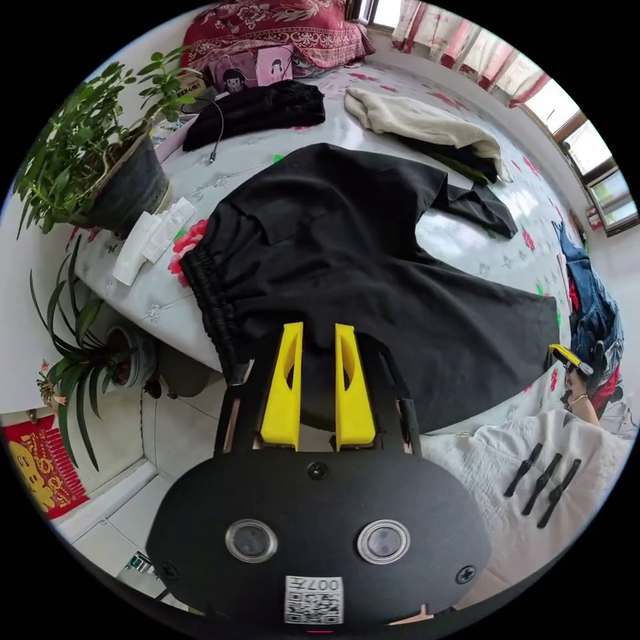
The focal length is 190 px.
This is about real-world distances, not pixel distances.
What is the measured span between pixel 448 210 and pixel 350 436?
16.67 inches

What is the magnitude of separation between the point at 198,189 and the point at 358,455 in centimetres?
43.8

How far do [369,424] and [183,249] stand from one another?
344mm

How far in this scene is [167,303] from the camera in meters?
0.229

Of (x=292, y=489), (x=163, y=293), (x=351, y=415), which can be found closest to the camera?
(x=292, y=489)

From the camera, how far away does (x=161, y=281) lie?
23.1 centimetres

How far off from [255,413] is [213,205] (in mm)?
344

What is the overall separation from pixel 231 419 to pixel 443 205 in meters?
0.445

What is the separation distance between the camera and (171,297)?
0.230 m

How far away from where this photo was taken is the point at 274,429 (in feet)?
0.208

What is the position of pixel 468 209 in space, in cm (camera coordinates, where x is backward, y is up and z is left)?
(-28.0, 25.1, -31.2)

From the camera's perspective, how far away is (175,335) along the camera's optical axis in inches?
9.12

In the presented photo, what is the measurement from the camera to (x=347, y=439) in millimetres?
62

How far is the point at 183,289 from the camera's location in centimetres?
23.3

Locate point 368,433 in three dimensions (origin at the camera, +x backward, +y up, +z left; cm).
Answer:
(-6.3, -4.0, -1.7)

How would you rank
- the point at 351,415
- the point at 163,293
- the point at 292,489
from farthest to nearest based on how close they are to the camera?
the point at 163,293
the point at 351,415
the point at 292,489

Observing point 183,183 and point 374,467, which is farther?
point 183,183

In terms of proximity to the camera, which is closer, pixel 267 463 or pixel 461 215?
pixel 267 463

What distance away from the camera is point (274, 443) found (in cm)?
6.1

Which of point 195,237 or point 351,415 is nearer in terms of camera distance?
point 351,415

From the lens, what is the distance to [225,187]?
25.4cm

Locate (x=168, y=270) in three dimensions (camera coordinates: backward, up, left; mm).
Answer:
(-234, 92, 251)

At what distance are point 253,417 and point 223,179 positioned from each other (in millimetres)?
398
